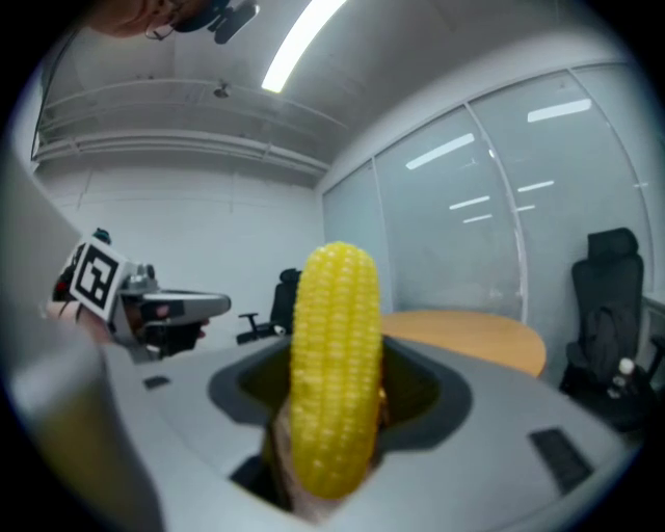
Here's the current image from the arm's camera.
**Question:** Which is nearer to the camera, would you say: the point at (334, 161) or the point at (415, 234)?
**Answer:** the point at (415, 234)

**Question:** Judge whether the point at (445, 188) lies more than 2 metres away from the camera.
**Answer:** no

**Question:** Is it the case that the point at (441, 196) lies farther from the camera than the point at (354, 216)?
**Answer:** no

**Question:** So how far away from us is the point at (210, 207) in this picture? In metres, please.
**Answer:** ~1.71 metres

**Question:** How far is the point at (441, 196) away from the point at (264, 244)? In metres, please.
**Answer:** ~2.11 metres

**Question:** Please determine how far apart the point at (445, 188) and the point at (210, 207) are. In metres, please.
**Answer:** ~2.64 metres

